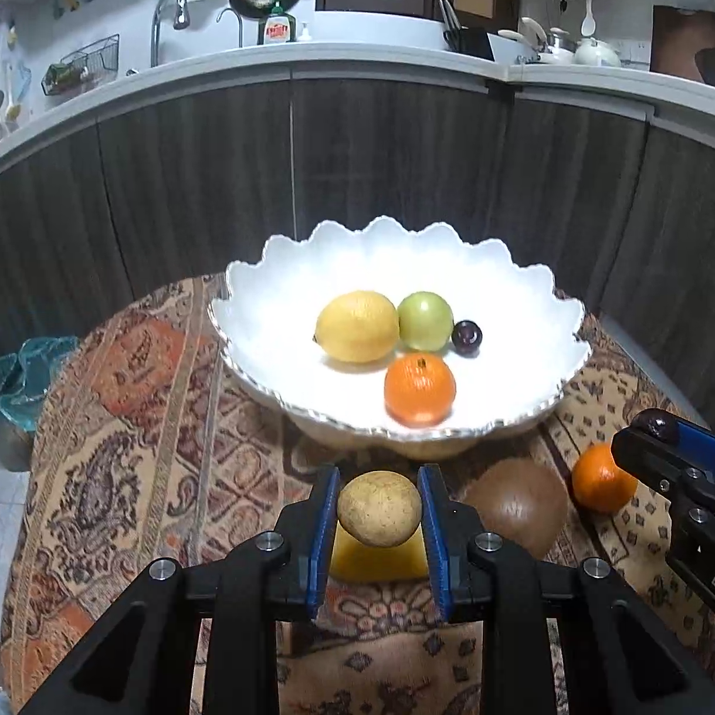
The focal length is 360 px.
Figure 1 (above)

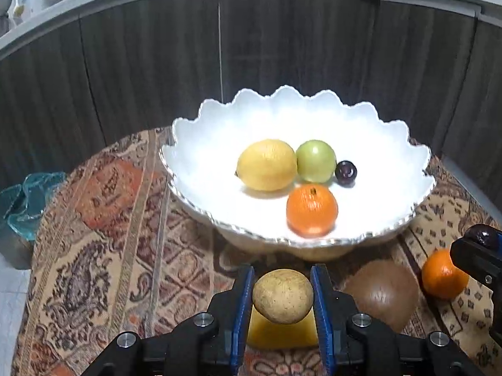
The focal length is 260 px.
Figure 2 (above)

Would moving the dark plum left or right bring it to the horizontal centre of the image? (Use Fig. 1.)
Left

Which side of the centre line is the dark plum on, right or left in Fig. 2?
Right

